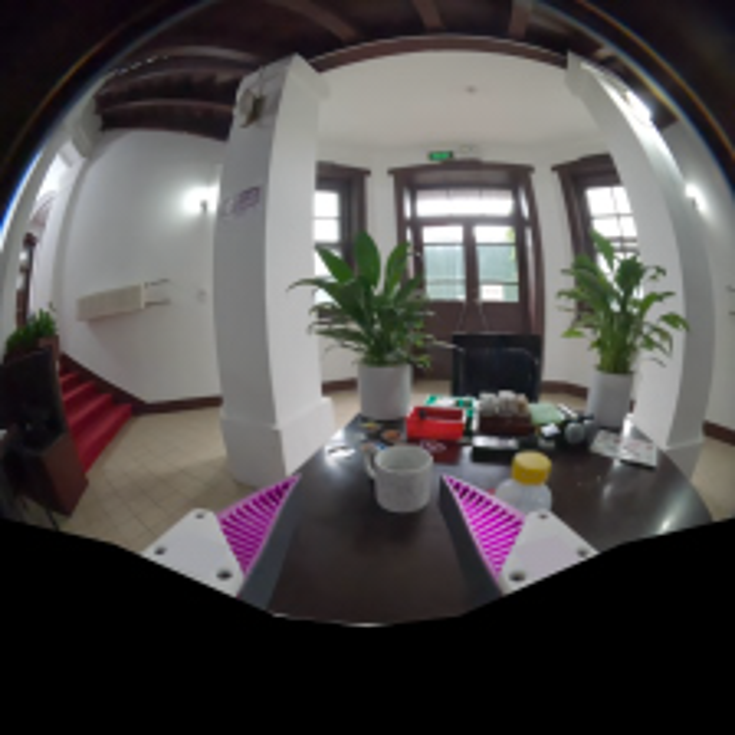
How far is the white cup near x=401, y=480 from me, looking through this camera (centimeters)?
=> 39
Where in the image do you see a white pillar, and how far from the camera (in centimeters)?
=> x=270, y=247, 127 centimeters
